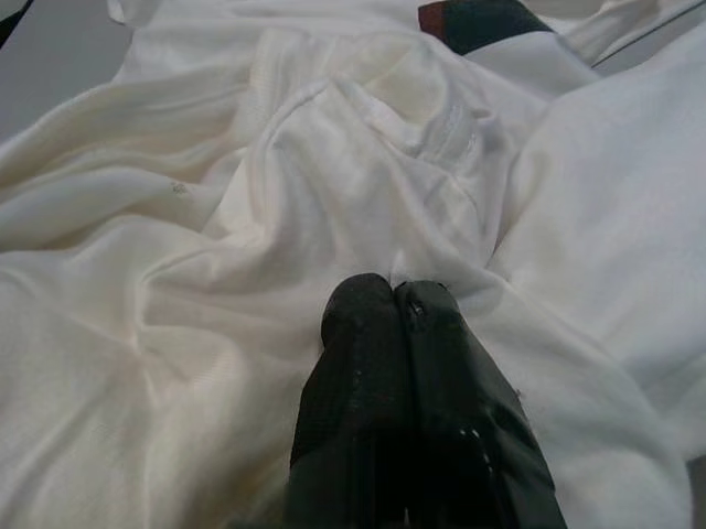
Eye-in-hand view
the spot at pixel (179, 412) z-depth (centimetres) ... 7
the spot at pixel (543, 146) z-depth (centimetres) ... 12
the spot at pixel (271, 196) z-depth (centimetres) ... 10
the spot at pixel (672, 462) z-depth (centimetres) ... 8
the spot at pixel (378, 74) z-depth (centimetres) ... 12
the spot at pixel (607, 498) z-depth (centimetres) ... 8
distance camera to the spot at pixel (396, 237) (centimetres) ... 10
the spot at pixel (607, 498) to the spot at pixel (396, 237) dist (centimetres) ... 6
